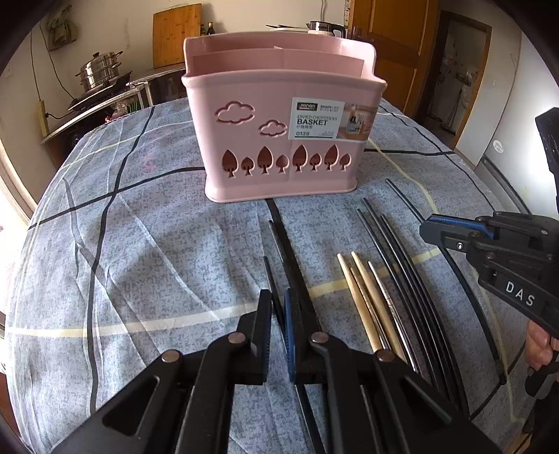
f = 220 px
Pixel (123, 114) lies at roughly 0.766 m from the camera.
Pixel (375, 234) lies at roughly 0.165 m from the camera.
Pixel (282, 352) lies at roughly 0.112 m from the camera.
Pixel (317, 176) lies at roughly 0.181 m from the camera.
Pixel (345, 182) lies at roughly 0.189 m from the camera.
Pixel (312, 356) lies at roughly 0.073 m from the camera.
